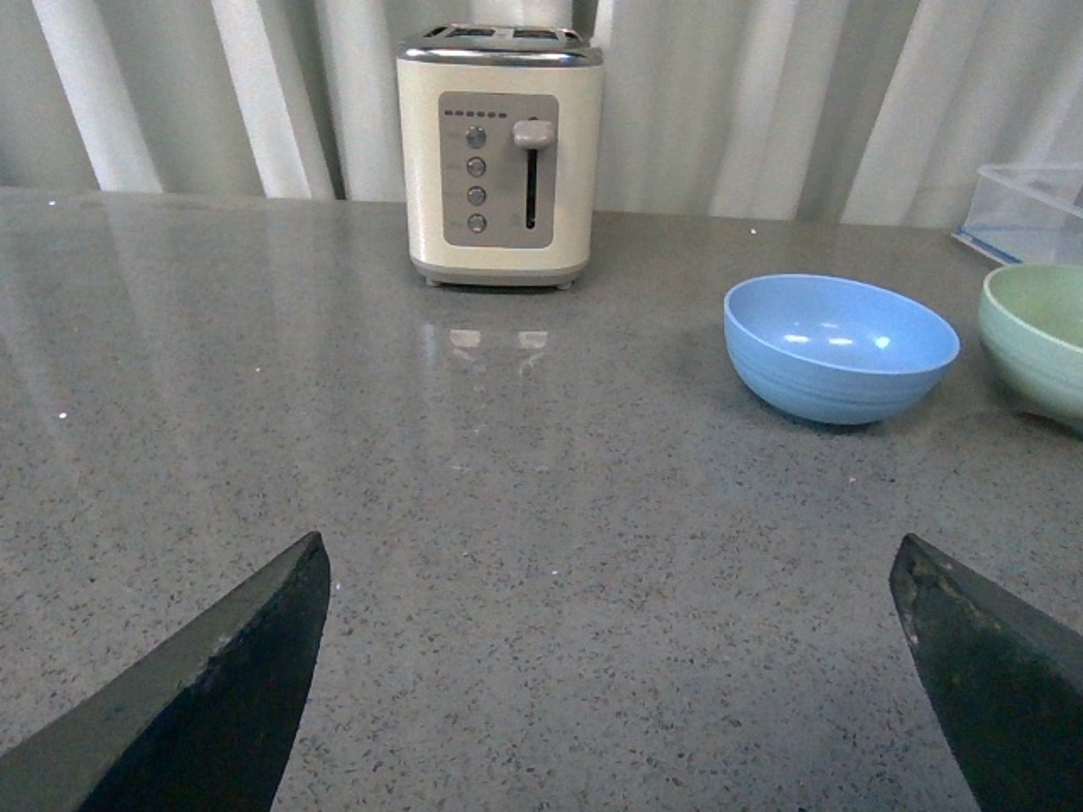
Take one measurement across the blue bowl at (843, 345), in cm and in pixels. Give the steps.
Actual size: about 12.4 cm
Opposite edges: (724, 337), (950, 365)
Size in the image = sqrt((950 - 724)^2 + (365 - 337)^2) = 228 px
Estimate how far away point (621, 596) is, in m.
0.291
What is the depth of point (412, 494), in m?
0.349
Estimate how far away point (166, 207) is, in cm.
75.6
